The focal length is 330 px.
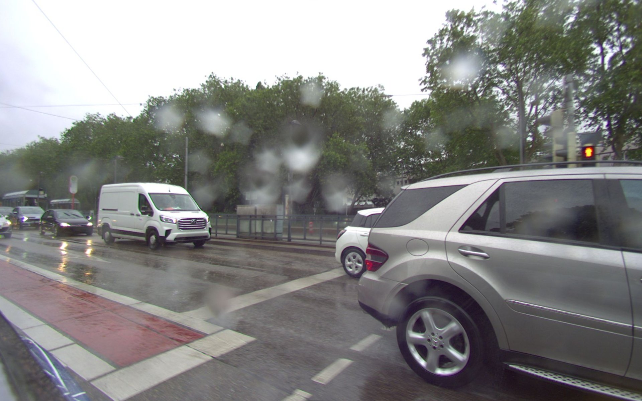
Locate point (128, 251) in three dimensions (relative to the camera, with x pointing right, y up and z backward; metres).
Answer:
(-5.90, -1.60, -10.50)

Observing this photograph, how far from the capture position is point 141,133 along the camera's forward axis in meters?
51.0

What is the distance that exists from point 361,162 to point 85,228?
3196 centimetres

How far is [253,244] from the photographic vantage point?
12.4 metres

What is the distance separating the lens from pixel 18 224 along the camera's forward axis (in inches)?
911

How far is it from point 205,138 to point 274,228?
4183 centimetres

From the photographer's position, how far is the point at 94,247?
11862 mm

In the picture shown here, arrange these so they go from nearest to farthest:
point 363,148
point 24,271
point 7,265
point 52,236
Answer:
point 24,271
point 7,265
point 52,236
point 363,148

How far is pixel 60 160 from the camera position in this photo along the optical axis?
65105 millimetres

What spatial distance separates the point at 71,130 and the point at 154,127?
23620 mm

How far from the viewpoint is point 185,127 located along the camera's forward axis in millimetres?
58529

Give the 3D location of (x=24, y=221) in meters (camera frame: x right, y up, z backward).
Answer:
(-20.17, -1.51, -23.05)

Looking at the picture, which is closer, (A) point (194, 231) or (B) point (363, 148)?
(A) point (194, 231)

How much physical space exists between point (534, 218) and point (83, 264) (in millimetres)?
9366

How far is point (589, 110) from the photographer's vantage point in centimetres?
2281

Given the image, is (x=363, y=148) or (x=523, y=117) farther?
(x=363, y=148)

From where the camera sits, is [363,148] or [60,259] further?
[363,148]

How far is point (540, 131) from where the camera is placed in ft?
110

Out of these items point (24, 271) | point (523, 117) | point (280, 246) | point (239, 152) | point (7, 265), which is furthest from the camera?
point (239, 152)

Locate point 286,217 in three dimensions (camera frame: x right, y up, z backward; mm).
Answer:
(-1087, -632, -12288)

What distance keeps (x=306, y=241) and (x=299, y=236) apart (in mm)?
403

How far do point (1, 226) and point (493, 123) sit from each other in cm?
3557

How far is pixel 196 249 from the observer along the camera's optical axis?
39.4ft
